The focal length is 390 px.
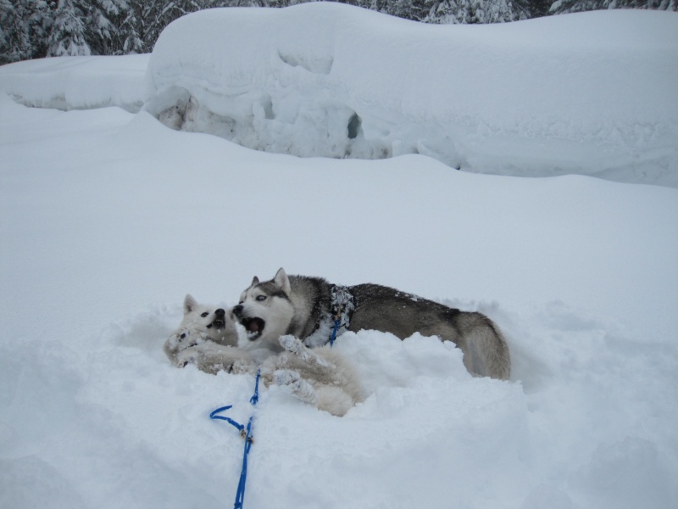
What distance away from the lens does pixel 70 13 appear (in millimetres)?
22188

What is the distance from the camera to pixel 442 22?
17875 mm

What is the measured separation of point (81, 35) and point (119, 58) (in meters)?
7.40

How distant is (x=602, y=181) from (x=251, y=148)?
24.3 ft

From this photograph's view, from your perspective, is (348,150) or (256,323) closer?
(256,323)

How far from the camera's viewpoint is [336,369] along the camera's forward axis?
239 cm

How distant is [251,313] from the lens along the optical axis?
115 inches

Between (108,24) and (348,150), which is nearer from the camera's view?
(348,150)

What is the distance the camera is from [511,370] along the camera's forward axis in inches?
109

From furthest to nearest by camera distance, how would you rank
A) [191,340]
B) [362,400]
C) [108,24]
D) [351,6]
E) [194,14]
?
1. [108,24]
2. [194,14]
3. [351,6]
4. [191,340]
5. [362,400]

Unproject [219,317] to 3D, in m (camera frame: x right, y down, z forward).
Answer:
(-0.93, 0.49, 3.02)

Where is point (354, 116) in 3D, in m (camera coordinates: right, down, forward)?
(0.37, -3.23, 9.09)

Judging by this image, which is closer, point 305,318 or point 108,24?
point 305,318

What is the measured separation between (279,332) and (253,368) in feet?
2.30

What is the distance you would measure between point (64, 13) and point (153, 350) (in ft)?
91.7

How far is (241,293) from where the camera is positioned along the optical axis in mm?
3549

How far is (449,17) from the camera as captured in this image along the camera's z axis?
17.5 m

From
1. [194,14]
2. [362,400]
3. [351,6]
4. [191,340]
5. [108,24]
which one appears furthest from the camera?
[108,24]

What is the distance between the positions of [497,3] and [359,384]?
823 inches

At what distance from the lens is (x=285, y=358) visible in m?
2.42

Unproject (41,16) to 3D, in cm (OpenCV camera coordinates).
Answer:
(-1740, -1389, 2262)

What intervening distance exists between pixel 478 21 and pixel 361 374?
814 inches

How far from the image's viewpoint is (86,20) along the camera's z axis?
24062mm
